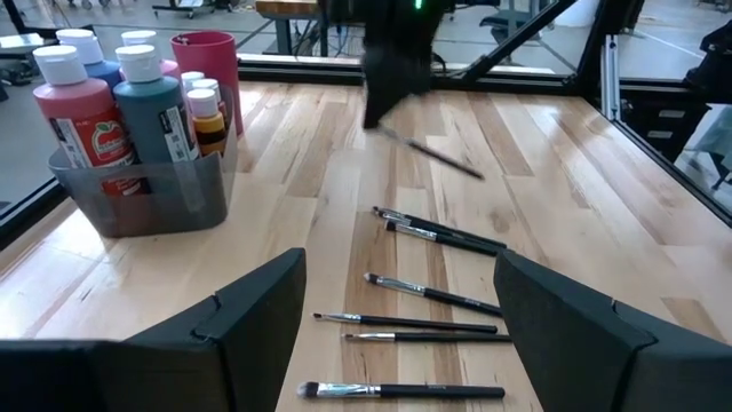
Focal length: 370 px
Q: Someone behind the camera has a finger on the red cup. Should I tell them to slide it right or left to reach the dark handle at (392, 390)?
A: right
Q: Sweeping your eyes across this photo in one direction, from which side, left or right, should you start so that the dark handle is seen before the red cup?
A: right
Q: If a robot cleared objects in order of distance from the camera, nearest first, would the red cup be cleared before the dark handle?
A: no
